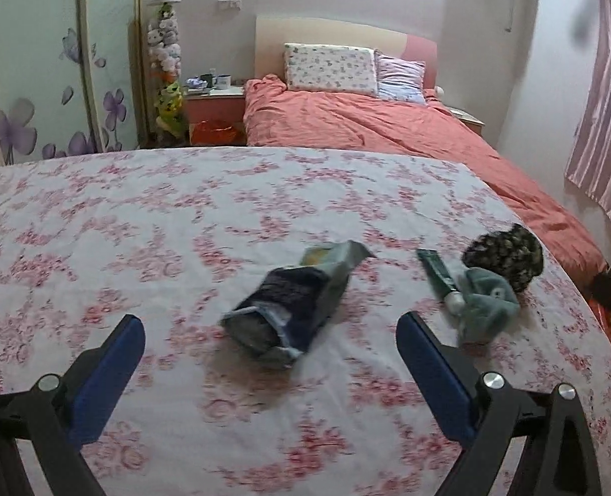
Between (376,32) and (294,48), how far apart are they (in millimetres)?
686

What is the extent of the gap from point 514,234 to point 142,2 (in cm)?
250.8

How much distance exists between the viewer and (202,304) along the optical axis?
0.210 m

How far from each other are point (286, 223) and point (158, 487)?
245mm

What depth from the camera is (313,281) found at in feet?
0.640

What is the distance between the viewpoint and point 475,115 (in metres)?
2.484

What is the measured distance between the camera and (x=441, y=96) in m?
2.220

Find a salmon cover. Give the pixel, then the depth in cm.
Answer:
(399, 133), 142.3 cm

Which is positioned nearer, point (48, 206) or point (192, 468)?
point (192, 468)

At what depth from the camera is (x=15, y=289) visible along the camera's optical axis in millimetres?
176

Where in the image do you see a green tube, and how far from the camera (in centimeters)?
(435, 275), 25.4 centimeters

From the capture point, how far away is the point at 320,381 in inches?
6.98

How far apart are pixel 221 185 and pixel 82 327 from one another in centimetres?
22.0

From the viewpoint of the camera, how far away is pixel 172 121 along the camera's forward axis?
1.923 m

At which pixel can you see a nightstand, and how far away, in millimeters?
[213,104], 1795 millimeters

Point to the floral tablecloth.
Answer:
(99, 233)

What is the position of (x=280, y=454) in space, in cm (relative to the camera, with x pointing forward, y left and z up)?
(13.9, 1.0, -11.1)

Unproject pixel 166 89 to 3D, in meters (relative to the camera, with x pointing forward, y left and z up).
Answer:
(1.774, 0.941, 1.107)

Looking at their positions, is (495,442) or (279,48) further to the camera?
(279,48)

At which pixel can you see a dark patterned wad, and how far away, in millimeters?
(503, 255), 229 millimeters

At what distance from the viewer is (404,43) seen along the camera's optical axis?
1933 mm

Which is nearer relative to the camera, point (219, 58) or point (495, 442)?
point (495, 442)

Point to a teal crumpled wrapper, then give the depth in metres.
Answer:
(482, 302), 0.186 metres
